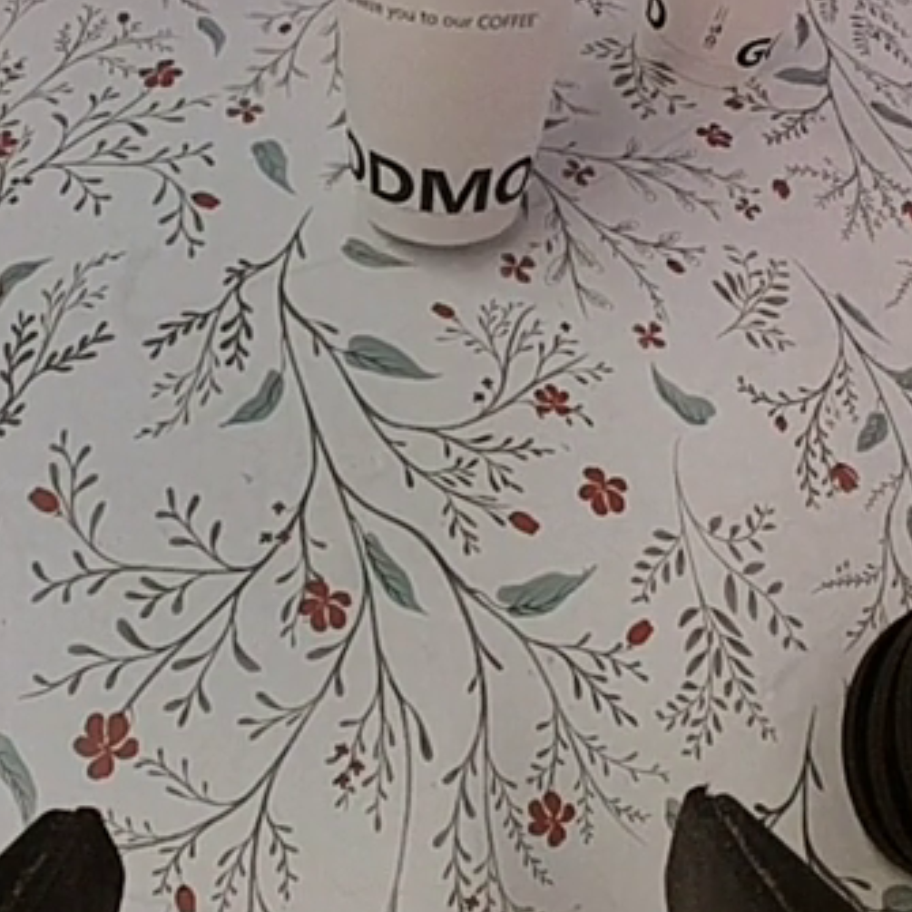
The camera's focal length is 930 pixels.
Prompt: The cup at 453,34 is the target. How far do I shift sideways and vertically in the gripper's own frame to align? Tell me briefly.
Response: The gripper should go 2.3 cm right and 6.9 cm up.

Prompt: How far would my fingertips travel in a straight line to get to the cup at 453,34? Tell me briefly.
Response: approx 22.8 cm

